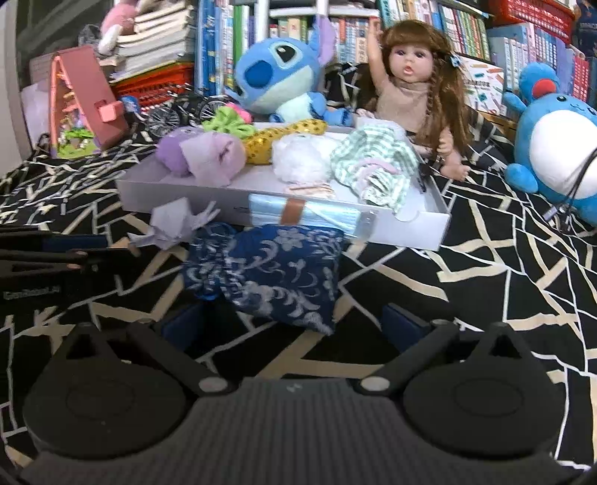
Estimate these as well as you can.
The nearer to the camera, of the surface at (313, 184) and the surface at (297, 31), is the surface at (313, 184).
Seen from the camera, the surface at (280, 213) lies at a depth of 18.8 cm.
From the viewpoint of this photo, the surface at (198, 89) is 47.9 cm away.
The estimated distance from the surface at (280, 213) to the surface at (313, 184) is 8.6 cm.
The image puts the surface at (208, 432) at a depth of 4.0 cm.
